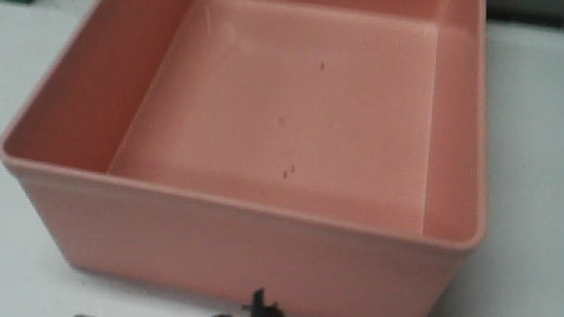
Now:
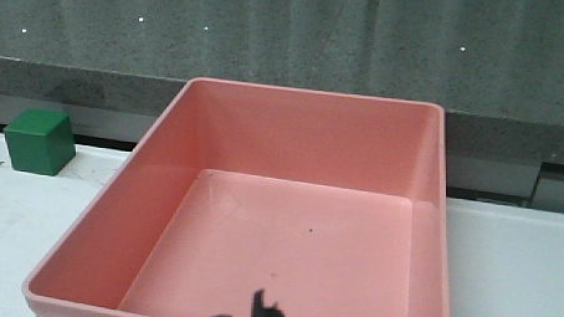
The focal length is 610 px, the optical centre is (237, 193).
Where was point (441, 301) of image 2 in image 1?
[477, 158]
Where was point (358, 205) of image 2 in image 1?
[377, 32]
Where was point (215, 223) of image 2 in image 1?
[215, 58]
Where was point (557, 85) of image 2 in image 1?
out of view
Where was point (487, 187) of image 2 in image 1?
[526, 4]
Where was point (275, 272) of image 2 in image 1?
[283, 117]
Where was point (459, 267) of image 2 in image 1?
[487, 102]
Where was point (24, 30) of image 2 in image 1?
out of view
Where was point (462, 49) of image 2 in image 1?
out of view
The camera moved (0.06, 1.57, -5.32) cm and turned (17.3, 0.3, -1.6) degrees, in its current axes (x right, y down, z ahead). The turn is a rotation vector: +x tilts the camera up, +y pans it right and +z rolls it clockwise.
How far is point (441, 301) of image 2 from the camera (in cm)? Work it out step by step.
Same point in image 1: (477, 158)
Lens distortion: small
Corrected for the turn = (477, 158) rotated by (-17.3, -0.3, 1.6) degrees = (479, 352)
Shift in y = 352 - 301 = 51 px
Pixels from centre = 352 - 193 = 159 px
Depth = (focal length * move down - pixels from centre * move ahead) / shift = (610 * 1.57 - 159 * (-5.32)) / 51 = (957.7 - (-845.88)) / 51 = 1803.58 / 51 = 35.4 cm
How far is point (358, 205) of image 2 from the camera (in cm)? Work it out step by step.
Same point in image 1: (377, 32)
Lens distortion: small
Corrected for the turn = (377, 32) rotated by (-17.3, -0.3, 1.6) degrees = (371, 224)
Shift in y = 224 - 205 = 19 px
Pixels from centre = 224 - 193 = 31 px
Depth = (focal length * move down - pixels from centre * move ahead) / shift = (610 * 1.57 - 31 * (-5.32)) / 19 = (957.7 - (-164.92)) / 19 = 1122.62 / 19 = 59.1 cm
